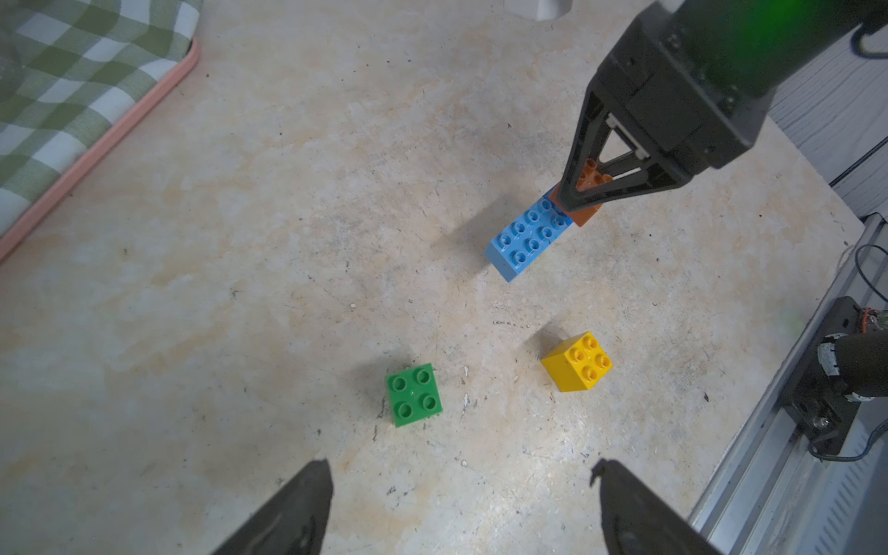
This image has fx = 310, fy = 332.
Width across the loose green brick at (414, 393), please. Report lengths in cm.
3.1 cm.
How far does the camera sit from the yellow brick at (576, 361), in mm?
235 mm.
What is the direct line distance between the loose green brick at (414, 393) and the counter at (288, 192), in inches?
7.5 in.
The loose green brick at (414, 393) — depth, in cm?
20.1 cm.
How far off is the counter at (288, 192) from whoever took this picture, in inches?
10.2 in.
